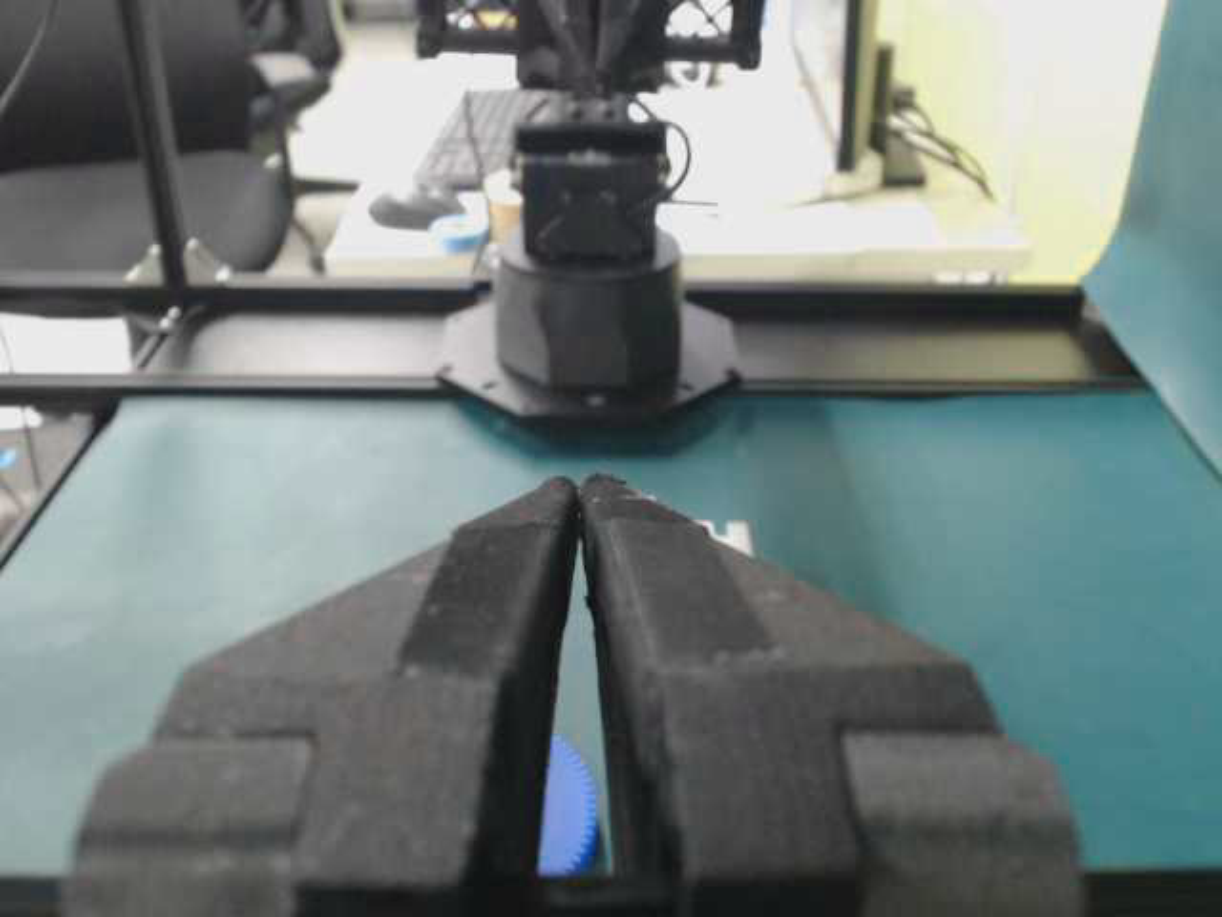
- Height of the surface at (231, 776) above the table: 0.334 metres
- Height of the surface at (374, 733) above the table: 0.334 metres
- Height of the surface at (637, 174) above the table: 0.179 metres
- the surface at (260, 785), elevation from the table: 0.334 metres
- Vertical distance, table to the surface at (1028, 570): 0.000 metres
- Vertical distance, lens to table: 0.381 metres
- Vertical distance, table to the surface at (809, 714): 0.334 metres
